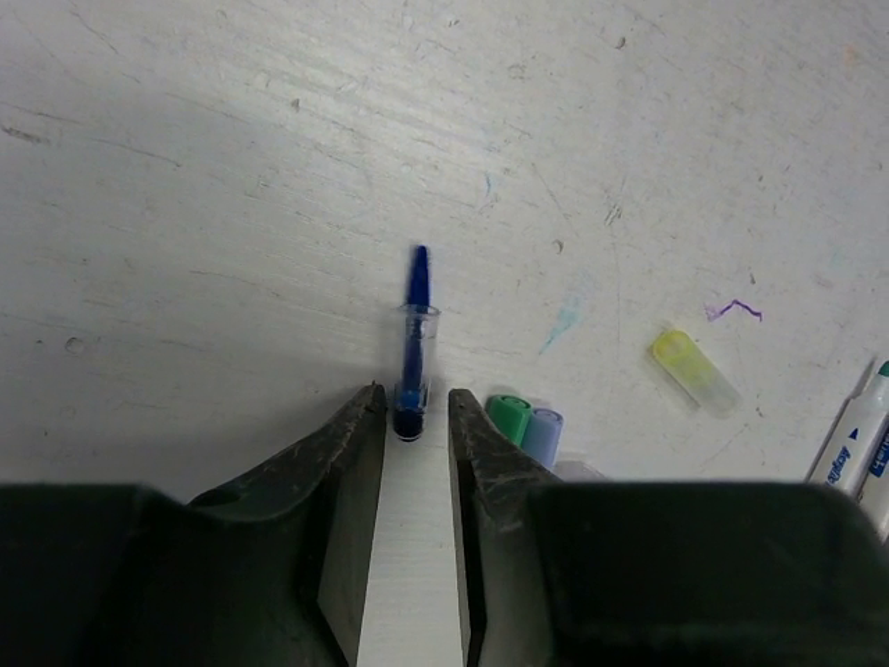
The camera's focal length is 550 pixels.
<question>For this image, determine the depth of the lilac cap at column 542, row 434.
[A] 17 cm [B] 8 cm</question>
<answer>[A]</answer>
<question>Work out how far the pale yellow cap at column 692, row 371 is from the green cap at column 507, row 414.
[A] 2 cm [B] 1 cm [C] 3 cm [D] 7 cm</question>
<answer>[D]</answer>
